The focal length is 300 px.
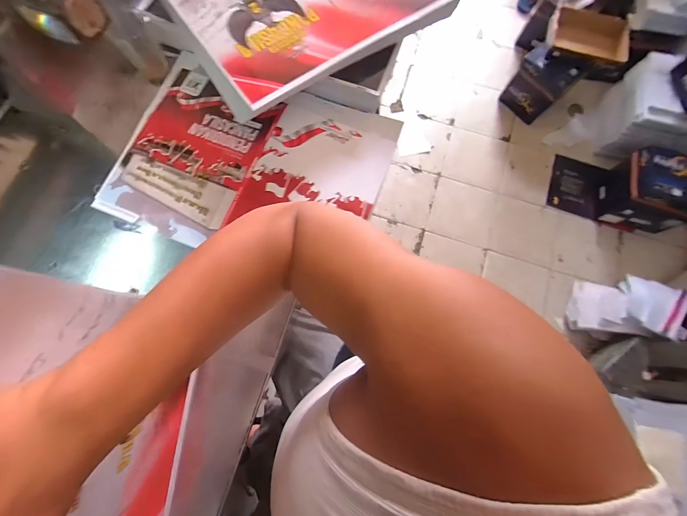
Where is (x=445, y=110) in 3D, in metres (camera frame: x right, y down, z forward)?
(0.489, -0.706, 1.437)

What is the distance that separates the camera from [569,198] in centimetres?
132.9

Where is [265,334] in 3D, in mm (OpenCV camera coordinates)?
(-170, 164, 650)

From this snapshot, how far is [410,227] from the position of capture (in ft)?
4.406

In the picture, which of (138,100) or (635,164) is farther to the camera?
(635,164)

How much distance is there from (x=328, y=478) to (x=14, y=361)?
21.1 cm

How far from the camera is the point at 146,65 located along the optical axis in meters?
0.537

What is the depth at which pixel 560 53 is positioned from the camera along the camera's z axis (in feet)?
3.767

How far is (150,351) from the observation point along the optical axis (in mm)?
203

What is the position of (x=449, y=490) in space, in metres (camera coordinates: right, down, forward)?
(0.051, 0.111, 0.144)

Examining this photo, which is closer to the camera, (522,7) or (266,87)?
(266,87)

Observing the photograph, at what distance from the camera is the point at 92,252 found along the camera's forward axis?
48.7cm

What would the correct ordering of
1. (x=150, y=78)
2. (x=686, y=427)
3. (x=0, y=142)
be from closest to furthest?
(x=150, y=78)
(x=0, y=142)
(x=686, y=427)

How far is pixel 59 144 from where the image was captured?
26.30 inches

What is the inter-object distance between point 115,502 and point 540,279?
1485 mm

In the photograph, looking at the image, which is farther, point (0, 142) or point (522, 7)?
point (522, 7)

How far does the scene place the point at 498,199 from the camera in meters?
1.376

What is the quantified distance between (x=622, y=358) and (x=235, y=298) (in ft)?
4.146

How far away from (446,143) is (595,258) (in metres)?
0.815

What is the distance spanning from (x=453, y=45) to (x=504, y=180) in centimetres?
71.8

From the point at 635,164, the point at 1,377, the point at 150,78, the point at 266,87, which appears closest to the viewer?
the point at 1,377

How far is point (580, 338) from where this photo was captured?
1137mm

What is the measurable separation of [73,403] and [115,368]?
2.5 centimetres
